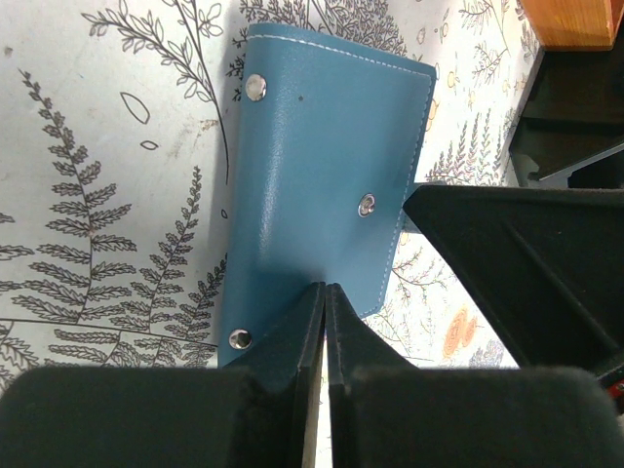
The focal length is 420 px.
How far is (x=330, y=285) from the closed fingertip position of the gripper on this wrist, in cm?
1.1

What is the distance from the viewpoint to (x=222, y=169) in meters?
0.124

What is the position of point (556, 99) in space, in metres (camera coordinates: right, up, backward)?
(0.185, 0.102, -0.308)

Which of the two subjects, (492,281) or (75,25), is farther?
(492,281)

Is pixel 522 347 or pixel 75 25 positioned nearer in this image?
pixel 75 25

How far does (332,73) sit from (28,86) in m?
0.072

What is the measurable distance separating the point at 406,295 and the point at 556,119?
0.181 metres

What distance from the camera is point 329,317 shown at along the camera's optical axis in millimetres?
108

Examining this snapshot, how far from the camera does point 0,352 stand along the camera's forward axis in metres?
0.092

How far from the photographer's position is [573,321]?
12.0 centimetres

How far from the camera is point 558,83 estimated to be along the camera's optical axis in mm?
313

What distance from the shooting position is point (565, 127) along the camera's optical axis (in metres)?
0.296

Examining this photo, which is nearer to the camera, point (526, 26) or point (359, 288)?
point (359, 288)

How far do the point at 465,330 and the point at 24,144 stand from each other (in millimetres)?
343

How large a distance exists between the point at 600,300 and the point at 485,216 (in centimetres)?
4.1

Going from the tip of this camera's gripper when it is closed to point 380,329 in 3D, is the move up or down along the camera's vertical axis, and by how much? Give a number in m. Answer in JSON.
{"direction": "down", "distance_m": 0.032}

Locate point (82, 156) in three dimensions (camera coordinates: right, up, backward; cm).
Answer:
(-5.1, 1.7, -9.5)

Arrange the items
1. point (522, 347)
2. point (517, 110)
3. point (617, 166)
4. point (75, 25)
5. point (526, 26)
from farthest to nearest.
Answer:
point (617, 166) > point (517, 110) > point (526, 26) > point (522, 347) > point (75, 25)

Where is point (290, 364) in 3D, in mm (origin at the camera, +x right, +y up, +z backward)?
(-4, -24, -78)

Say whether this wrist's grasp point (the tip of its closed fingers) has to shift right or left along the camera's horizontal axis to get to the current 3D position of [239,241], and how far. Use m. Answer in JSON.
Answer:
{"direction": "left", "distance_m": 0.025}

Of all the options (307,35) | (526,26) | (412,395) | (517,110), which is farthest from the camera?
(517,110)

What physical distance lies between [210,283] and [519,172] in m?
0.298

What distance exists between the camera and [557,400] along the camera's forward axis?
0.101ft

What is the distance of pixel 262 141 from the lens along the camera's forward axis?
112mm

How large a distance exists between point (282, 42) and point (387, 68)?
0.043 m

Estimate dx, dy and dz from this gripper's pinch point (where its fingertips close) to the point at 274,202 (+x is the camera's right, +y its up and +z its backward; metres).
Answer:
(-0.015, 0.029, 0.031)

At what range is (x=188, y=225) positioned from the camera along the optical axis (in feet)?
0.393
